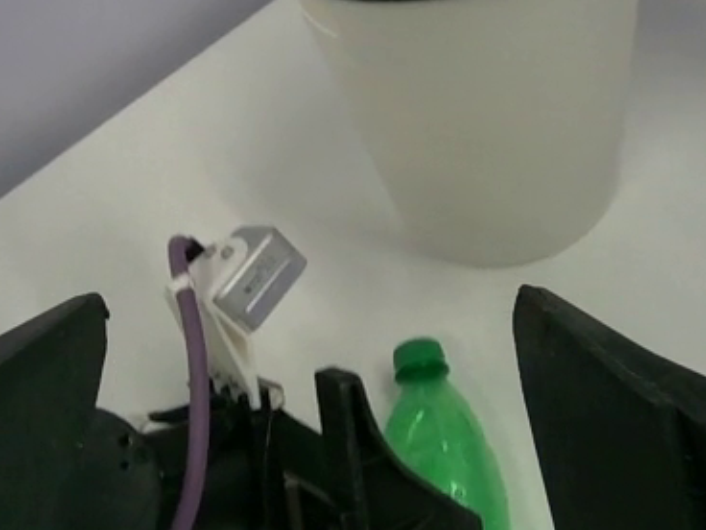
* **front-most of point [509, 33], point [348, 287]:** Point [509, 33]
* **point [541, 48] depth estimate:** 13 inches
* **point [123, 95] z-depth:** 28 inches
